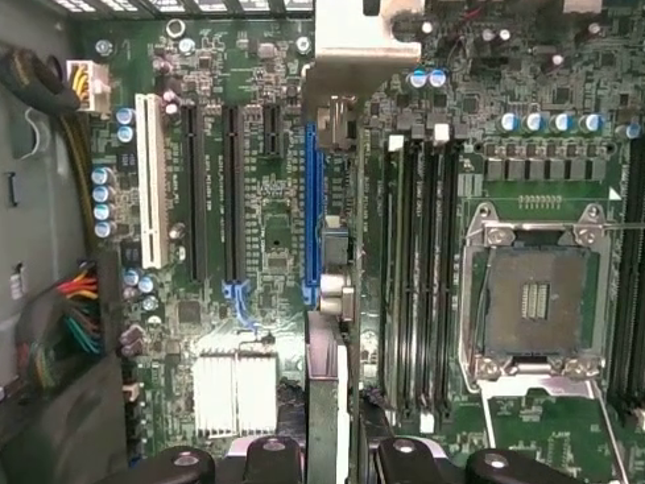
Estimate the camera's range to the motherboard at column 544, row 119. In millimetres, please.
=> 264
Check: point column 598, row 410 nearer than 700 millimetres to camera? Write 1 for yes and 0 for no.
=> 1
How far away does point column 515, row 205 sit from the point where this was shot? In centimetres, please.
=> 27.0
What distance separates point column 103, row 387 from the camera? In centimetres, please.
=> 24.1
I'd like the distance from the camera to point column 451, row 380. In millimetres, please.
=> 282
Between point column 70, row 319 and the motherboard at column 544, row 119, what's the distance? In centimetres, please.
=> 24.9
